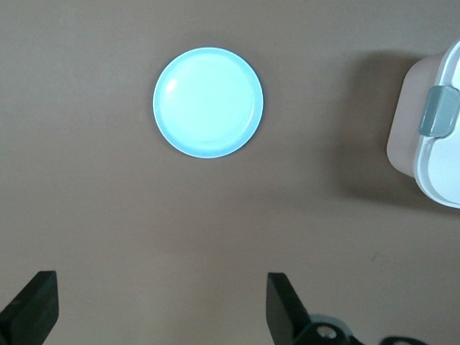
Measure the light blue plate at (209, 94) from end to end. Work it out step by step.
Physical span: about 18.5 cm
Edge pixels: (208, 48), (208, 157)
Apparent span = 157 - 48 = 109 px
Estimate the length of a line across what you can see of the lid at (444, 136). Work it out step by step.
Physical span: about 19.3 cm
Edge pixels: (444, 57), (444, 203)
Apparent span = 203 - 57 = 146 px
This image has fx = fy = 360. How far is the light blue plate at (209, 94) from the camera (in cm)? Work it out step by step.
Depth = focal length * physical span / apparent span = 360 * 18.5 / 109 = 61.1 cm
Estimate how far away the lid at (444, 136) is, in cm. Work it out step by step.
Depth = focal length * physical span / apparent span = 360 * 19.3 / 146 = 47.6 cm
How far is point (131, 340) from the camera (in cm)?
69.8
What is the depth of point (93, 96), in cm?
62.6
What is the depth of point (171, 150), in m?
0.63
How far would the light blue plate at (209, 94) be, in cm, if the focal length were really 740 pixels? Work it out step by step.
Depth = focal length * physical span / apparent span = 740 * 18.5 / 109 = 125.6 cm
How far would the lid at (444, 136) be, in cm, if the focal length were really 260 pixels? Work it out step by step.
Depth = focal length * physical span / apparent span = 260 * 19.3 / 146 = 34.4 cm
